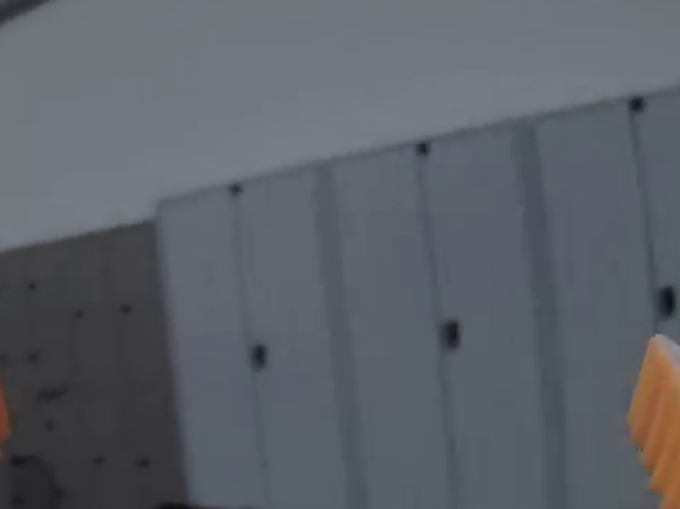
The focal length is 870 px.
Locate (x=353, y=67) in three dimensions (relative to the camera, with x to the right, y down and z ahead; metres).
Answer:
(0.062, -0.833, 3.778)

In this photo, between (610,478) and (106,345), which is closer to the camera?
(610,478)

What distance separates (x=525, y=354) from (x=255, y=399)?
131.4 cm

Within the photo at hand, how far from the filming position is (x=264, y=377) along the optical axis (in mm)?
4004

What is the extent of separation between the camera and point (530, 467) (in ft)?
11.45

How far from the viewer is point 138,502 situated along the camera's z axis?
14.190 feet

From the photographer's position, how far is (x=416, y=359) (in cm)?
369.8

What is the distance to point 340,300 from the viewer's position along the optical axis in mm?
3822

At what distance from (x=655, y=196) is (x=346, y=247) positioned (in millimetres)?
1382

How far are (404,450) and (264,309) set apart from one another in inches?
36.52

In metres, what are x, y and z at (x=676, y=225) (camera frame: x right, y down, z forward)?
(1.339, -0.105, 3.168)

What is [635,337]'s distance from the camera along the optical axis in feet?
10.81

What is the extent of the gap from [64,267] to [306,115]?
5.378 ft

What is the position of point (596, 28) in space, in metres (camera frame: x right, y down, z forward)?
(1.072, -0.925, 3.305)

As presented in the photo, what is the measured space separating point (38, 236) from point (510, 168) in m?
2.63

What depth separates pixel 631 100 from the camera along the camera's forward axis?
3223mm

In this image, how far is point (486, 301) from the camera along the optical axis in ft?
11.65

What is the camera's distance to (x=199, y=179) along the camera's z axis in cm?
414.0

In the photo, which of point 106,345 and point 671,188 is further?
point 106,345

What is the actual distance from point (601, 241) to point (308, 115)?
144.7 centimetres

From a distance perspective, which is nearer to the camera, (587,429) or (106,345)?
(587,429)
